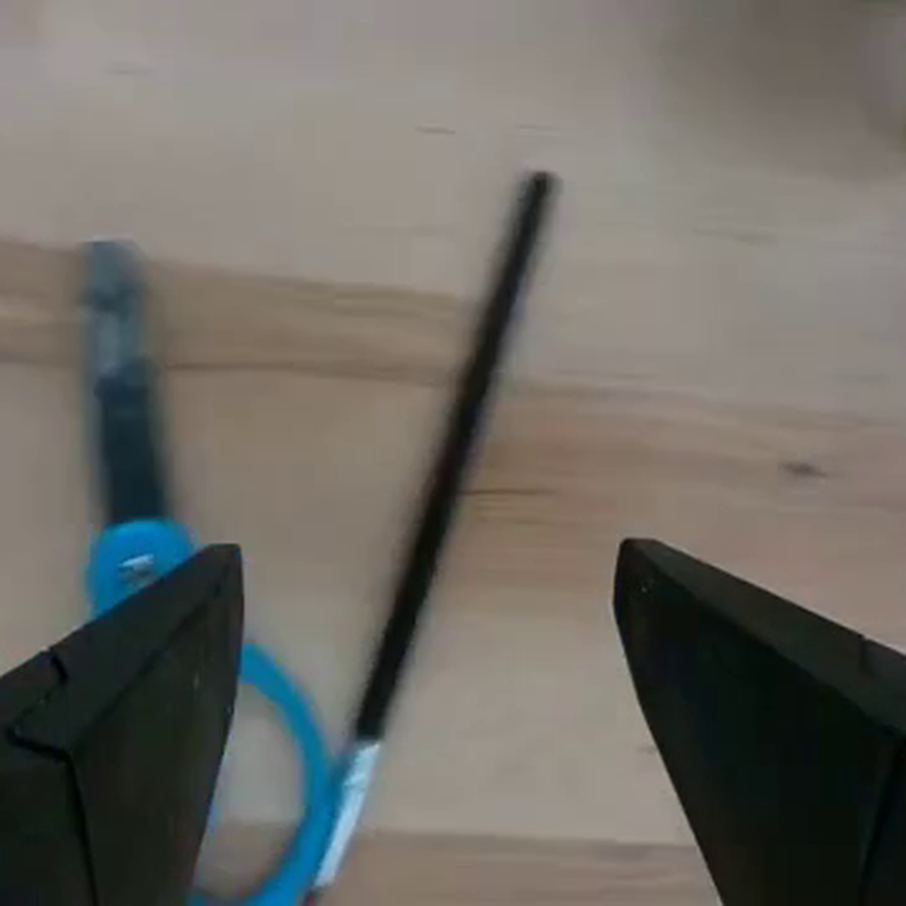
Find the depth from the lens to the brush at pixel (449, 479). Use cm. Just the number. 15.0
